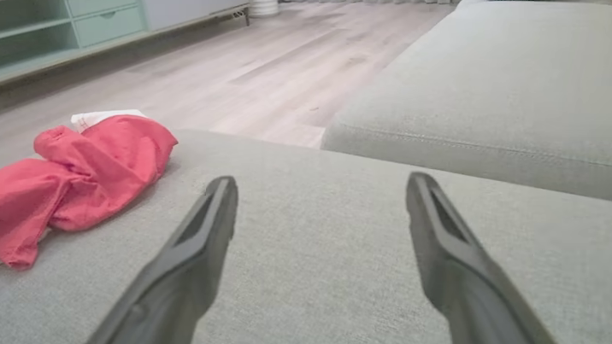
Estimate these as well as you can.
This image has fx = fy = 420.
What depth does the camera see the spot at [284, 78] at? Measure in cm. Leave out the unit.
201.6

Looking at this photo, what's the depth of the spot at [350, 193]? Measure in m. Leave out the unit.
0.429

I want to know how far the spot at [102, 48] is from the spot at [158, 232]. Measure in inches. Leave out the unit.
87.1

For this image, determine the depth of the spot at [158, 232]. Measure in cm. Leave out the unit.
39.7

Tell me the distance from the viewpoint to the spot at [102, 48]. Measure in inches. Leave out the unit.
88.8

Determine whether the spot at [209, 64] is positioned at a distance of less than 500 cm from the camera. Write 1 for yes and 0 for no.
1

